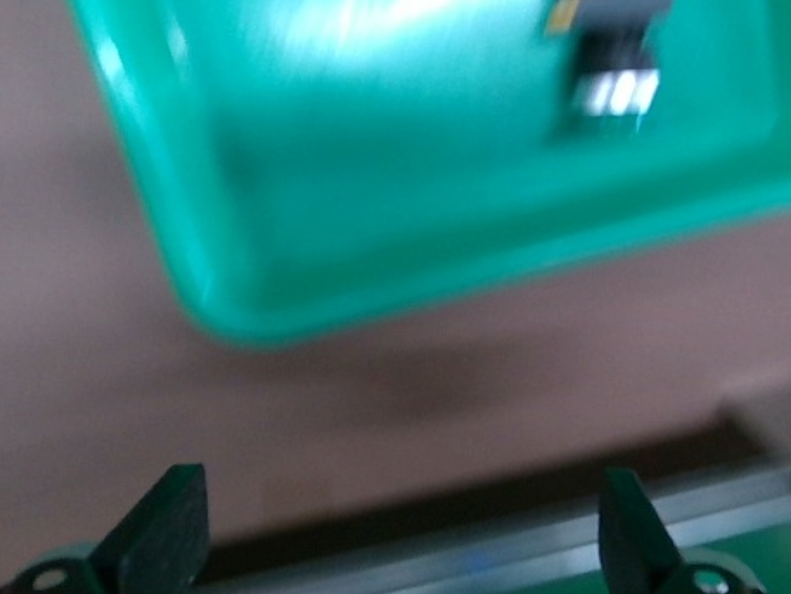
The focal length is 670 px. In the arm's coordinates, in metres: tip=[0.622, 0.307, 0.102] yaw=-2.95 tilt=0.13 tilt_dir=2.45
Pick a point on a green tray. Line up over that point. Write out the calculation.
Green tray: at (314, 2)
Spot straight below the gripper: (402, 335)
Gap right in the image ≈ -0.028 m
Gap up in the image ≈ 0.126 m
Image right, in the arm's axes = (cos(yaw), sin(yaw)) = (cos(-2.95), sin(-2.95)) = (-0.982, -0.190)
Image up, in the arm's axes = (-sin(yaw), cos(yaw)) = (0.190, -0.982)
Move = gap right × image right + gap up × image up = -0.028 × (-0.982, -0.190) + 0.126 × (0.190, -0.982) = (0.051, -0.118) m
Goal = tip + move = (0.622, 0.307) + (0.051, -0.118) = (0.673, 0.189) m
Distance to move = √(0.051² + (-0.118)²) = 0.129 m
Lined up before the move (within 0.02 m)? 0.129 ≥ 0.02, so no
